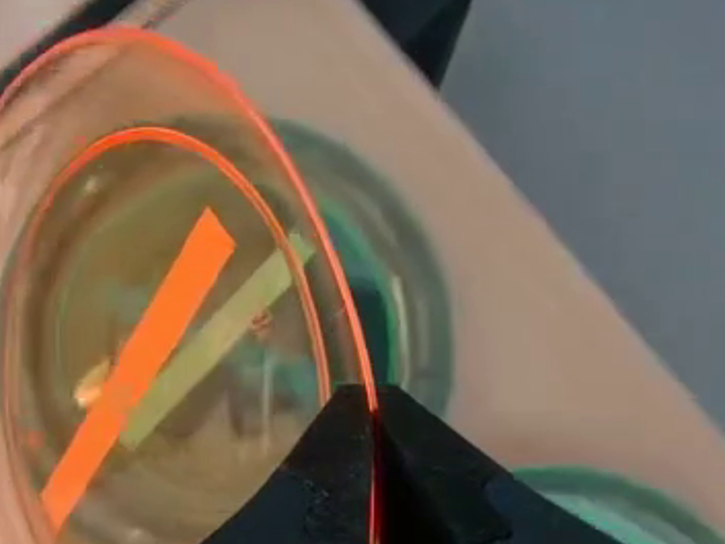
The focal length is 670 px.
Q1. am i right that the spot at [504, 508] is further from camera than the spot at [522, 146]
True or false?
A1. False.

Q2. Which is farther from the spot the photo was taken from, the spot at [444, 255] or the spot at [656, 56]?
A2. spot at [656, 56]

Q3. the depth at the spot at [633, 132] in metres? Roughly is fine. Number only.
A3. 1.20

Q4. 2 metres: is the spot at [565, 40] farther than that from the camera? True or false?
A4. False.

Q5. depth from camera for the spot at [703, 345]
Measure in metres. Roughly is fine. Number only.
A5. 1.16

